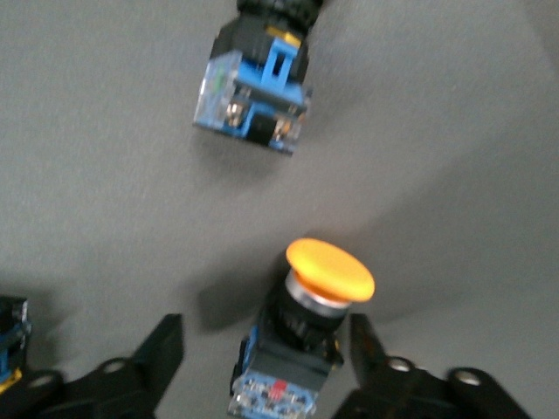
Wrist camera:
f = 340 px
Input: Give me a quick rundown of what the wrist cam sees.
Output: Two push-button switch assemblies with blue and clear contact blocks lie on a plain surface, one at the top edge and one near the bottom with a rounded yellow-orange cap. Part of a similar-looking item shows at the left edge. Black gripper fingers reach in from the bottom.
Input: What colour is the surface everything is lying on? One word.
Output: Grey
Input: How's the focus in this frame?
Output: Soft, a bit blurry
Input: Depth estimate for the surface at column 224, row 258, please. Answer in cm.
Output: Its depth is about 15.6 centimetres.
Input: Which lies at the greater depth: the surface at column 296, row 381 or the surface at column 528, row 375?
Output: That's the surface at column 528, row 375.
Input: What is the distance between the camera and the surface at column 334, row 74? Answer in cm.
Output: 14.1 centimetres, roughly.
